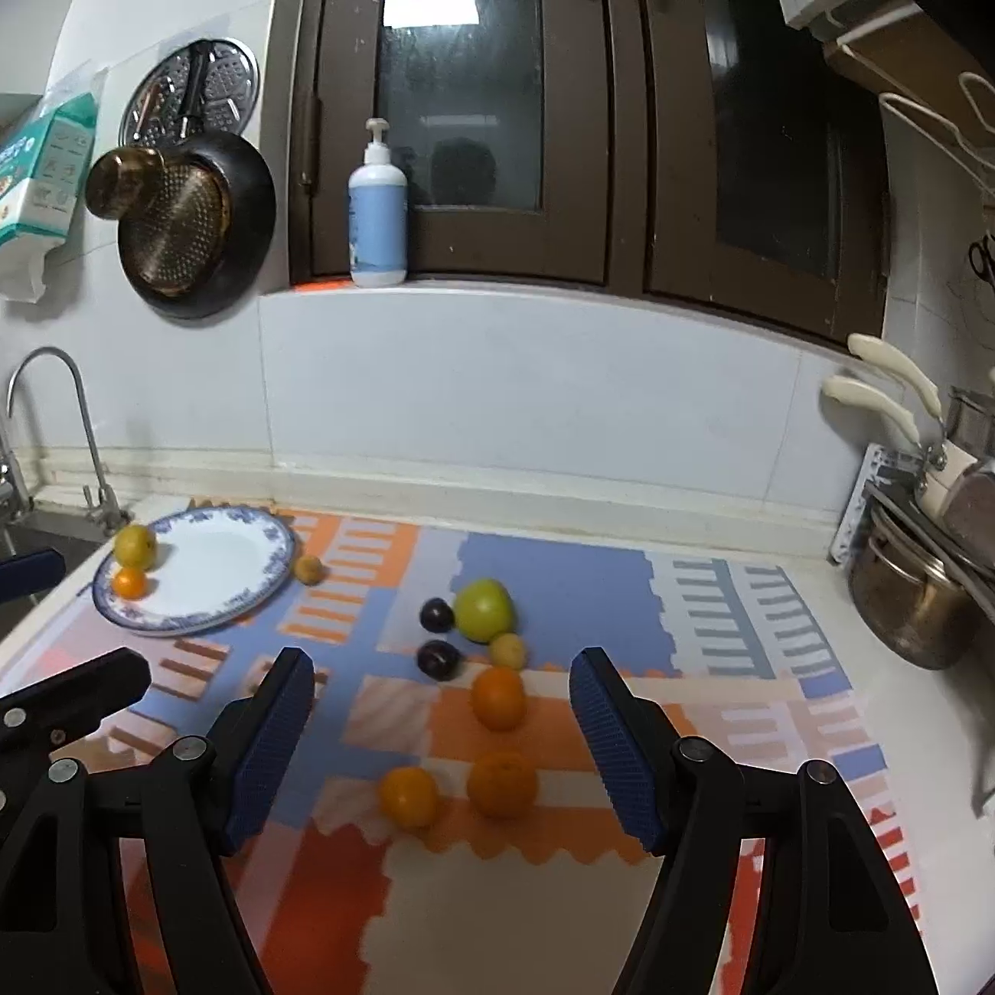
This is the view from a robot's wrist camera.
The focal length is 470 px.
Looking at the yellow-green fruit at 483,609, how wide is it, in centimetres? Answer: 4.6
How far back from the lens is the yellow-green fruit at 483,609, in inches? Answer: 13.4
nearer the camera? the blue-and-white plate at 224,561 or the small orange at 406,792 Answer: small orange
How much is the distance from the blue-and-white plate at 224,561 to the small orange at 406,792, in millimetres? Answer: 313
